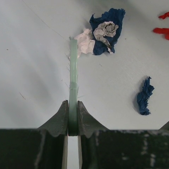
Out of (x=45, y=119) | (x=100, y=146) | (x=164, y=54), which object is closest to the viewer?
(x=100, y=146)

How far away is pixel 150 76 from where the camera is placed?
1.296 ft

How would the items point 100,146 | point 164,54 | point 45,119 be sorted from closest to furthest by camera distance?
point 100,146 → point 45,119 → point 164,54

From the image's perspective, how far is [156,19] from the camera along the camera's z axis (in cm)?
40.8

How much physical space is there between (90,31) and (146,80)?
20.3 cm

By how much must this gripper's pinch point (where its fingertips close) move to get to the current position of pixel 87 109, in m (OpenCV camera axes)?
(0.021, 0.050, 0.234)

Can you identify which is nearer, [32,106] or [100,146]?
[100,146]

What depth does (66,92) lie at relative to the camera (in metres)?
0.384

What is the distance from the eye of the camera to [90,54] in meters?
0.395

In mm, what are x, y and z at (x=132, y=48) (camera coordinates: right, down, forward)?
(136, -102, 400)

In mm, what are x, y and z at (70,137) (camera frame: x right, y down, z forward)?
(-40, 146, 375)

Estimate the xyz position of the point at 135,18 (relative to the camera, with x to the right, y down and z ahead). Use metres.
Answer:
(0.146, -0.191, 0.407)

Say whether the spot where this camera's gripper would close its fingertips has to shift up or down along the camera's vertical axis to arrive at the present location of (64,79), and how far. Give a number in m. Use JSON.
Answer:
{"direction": "up", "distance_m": 0.033}

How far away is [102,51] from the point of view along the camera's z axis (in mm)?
388

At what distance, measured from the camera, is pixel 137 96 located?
0.387 meters

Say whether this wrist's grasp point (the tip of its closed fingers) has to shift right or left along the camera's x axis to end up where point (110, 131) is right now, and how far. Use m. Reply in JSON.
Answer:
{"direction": "right", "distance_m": 0.019}

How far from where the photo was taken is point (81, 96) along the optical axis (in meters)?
0.384

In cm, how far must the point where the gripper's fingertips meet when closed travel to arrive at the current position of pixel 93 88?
24.1

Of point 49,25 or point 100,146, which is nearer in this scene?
point 100,146

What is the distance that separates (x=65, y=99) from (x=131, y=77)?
0.193 meters

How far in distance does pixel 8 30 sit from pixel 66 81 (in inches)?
9.18

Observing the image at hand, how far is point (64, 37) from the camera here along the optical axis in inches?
15.61

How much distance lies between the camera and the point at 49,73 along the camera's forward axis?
38.7 centimetres

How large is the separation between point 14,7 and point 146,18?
0.392 meters

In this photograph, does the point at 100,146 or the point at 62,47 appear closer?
the point at 100,146

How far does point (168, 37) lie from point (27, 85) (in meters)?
0.422

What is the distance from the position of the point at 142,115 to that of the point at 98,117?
0.401ft
